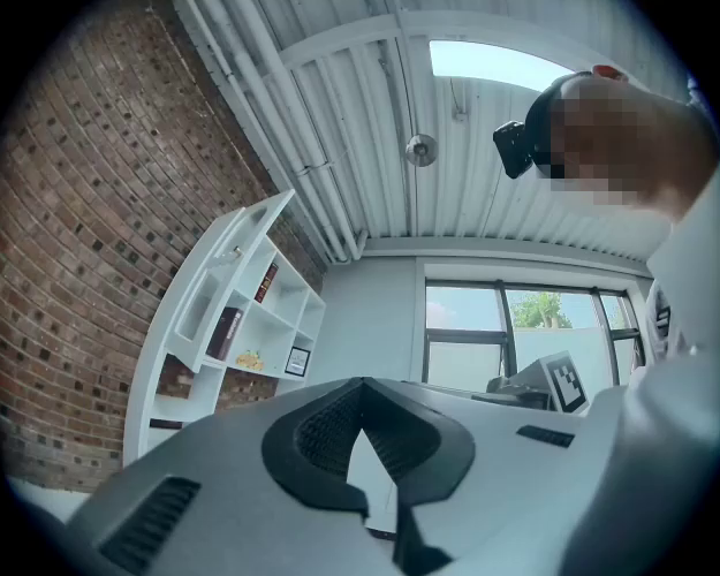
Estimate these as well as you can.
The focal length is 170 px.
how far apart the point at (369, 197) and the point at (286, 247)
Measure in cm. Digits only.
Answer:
91.9
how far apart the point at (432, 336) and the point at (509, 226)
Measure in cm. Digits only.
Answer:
143.3
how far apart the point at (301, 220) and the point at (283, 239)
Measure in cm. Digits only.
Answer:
30.9
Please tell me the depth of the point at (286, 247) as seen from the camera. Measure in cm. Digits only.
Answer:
139.9
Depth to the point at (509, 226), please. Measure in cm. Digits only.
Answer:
143.9
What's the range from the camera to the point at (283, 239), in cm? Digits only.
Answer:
136.1
